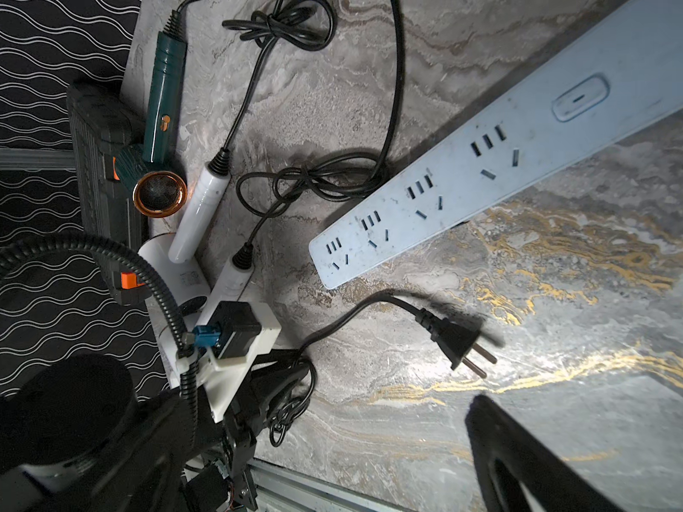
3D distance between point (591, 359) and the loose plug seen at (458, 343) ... 68 millimetres
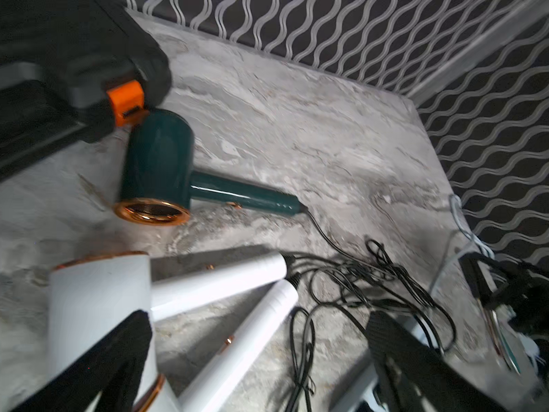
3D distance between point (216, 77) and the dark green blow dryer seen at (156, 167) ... 241 millimetres
